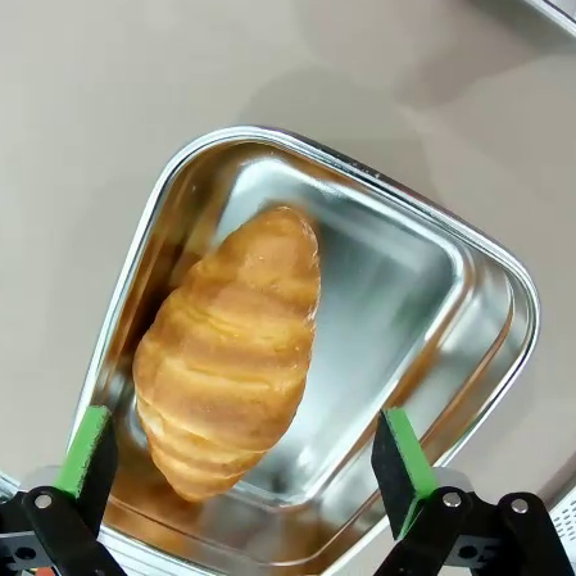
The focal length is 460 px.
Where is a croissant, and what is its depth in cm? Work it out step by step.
Location: (228, 345)
Edge pixels: (160, 307), (303, 392)
Size in pixels = sqrt((303 - 160)**2 + (392 - 307)**2) = 166 px
Physical size ~ 6.3 cm
Distance from the camera = focal length * physical size / size in pixels = 460 * 6.3 / 166 = 17.5 cm
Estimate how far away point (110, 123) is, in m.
0.18
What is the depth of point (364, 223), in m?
0.17
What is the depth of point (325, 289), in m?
0.19
